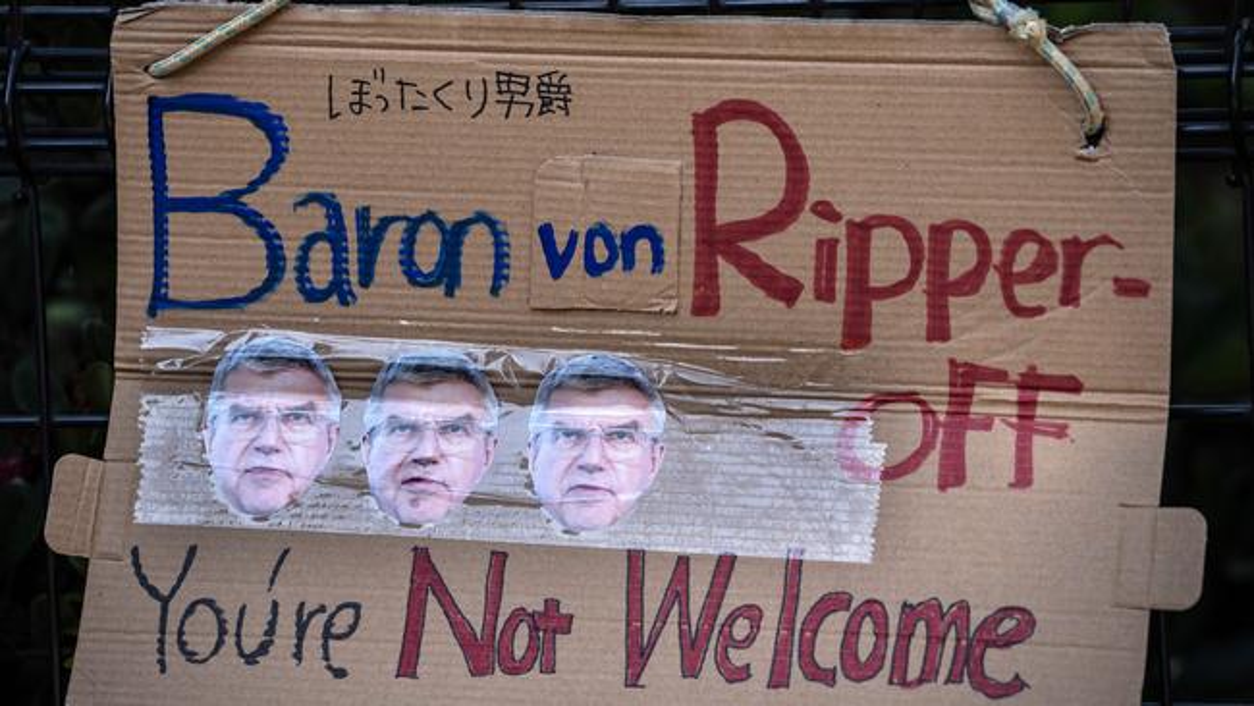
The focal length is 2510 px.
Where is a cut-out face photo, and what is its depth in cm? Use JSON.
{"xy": [269, 425], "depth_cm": 101.5}
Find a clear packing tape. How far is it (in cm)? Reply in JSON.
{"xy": [500, 450], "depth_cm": 100.9}
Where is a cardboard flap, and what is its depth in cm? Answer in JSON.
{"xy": [1160, 558], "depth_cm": 100.0}
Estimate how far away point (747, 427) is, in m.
1.006
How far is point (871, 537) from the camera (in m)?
1.003
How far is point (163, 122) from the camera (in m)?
1.013
